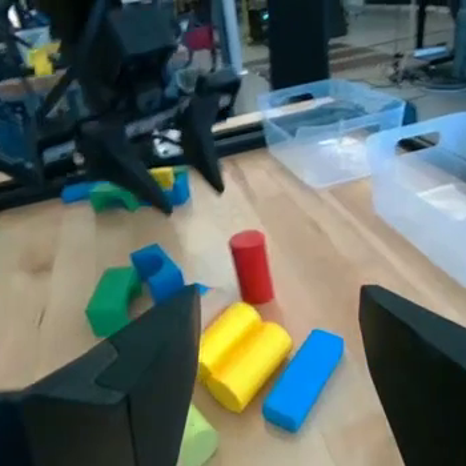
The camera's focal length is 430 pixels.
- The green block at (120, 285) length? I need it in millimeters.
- 66 mm
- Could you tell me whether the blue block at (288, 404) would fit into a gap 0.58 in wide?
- No
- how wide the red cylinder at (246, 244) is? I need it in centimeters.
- 2.6 cm
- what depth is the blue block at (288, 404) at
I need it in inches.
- 10.6 in
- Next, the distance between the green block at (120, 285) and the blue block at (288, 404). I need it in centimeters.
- 18.6 cm
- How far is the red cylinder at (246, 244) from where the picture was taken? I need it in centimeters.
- 34.5 cm
